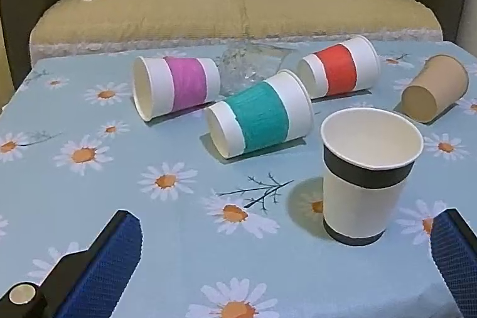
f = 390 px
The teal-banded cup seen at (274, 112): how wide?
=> The width of the teal-banded cup seen at (274, 112) is 5.9 centimeters.
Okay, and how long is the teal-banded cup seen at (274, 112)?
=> Judging from the image, the teal-banded cup seen at (274, 112) is about 10.2 centimeters long.
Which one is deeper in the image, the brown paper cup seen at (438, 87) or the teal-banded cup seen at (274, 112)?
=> Comparing the teal-banded cup seen at (274, 112) with the brown paper cup seen at (438, 87), the object at greater depth is the brown paper cup.
